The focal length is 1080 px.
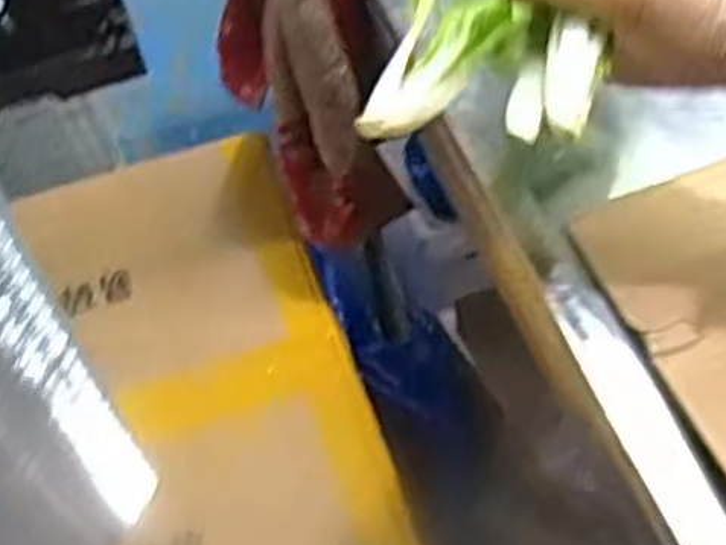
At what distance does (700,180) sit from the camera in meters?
0.557

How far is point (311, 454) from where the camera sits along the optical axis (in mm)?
753

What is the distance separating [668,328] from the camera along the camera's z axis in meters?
0.499

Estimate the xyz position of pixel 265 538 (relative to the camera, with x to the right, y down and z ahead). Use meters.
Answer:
(-0.065, 0.178, 0.719)

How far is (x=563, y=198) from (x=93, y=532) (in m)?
0.395

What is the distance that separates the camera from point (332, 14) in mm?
664

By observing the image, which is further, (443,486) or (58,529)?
(443,486)

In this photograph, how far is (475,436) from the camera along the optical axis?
3.380 feet

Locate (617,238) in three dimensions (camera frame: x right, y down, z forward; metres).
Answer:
(0.129, -0.017, 0.545)

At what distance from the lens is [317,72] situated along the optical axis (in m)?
0.697

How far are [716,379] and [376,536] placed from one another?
315mm

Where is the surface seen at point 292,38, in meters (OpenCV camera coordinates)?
(-0.043, -0.145, 0.687)

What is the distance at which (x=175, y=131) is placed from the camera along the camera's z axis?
192.6 cm

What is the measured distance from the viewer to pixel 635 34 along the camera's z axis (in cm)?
43.6

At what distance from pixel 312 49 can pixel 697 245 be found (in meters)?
0.277

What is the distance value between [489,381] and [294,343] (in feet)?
0.945

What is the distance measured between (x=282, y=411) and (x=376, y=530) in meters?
0.109

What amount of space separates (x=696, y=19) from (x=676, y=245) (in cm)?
15.0

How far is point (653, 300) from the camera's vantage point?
0.514 meters
